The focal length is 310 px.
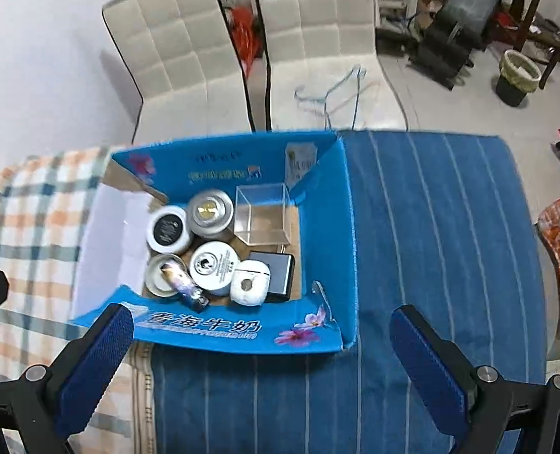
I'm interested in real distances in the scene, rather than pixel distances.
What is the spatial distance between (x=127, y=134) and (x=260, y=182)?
1.06m

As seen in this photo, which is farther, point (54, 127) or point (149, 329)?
point (54, 127)

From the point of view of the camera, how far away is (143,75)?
96.9cm

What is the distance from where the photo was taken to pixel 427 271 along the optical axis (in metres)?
0.40

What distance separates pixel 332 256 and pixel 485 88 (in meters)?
1.82

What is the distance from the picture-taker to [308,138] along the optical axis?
37.5 cm

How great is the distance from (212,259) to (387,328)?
254 millimetres

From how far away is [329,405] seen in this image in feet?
1.16

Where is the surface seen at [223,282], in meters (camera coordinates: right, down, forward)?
(-0.073, 0.073, 0.390)

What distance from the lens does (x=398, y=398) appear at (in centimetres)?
34.4

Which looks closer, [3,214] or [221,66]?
[3,214]

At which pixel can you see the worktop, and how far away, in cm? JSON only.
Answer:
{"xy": [413, 228], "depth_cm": 42.8}

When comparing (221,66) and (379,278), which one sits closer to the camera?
(379,278)

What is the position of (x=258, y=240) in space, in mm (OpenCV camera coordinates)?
(-30, 19, 444)

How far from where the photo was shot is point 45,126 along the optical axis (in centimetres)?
72.9

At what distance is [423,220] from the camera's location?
0.43 meters

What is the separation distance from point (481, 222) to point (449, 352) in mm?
430

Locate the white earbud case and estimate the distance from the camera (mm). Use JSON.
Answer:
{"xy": [249, 281], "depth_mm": 370}

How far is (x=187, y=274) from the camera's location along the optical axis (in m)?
0.40
